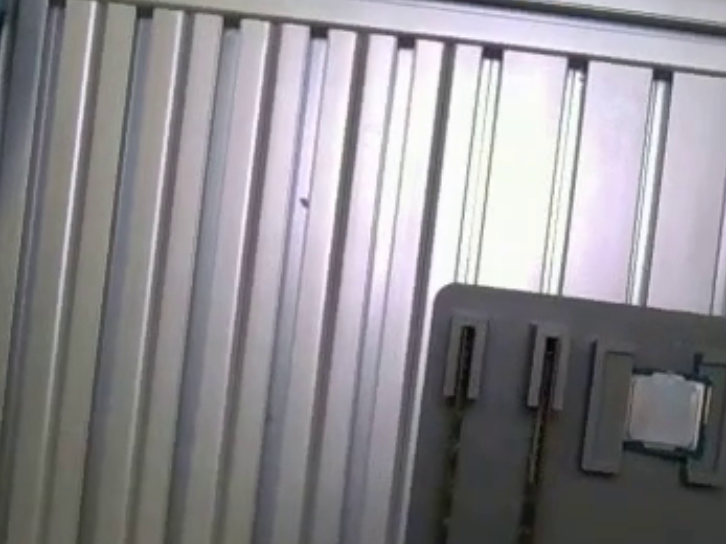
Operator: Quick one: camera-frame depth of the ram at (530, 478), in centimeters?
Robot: 35.3 cm
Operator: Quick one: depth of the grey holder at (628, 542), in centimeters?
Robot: 34.9 cm
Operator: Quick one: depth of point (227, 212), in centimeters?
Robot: 39.0 cm
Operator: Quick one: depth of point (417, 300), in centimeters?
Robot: 38.1 cm
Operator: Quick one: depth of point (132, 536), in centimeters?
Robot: 38.2 cm
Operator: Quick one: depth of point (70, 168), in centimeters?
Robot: 40.0 cm
